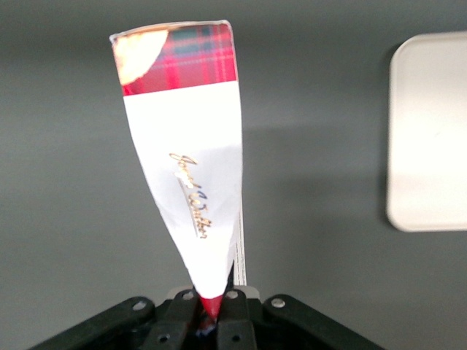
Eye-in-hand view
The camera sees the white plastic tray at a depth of 404 mm.
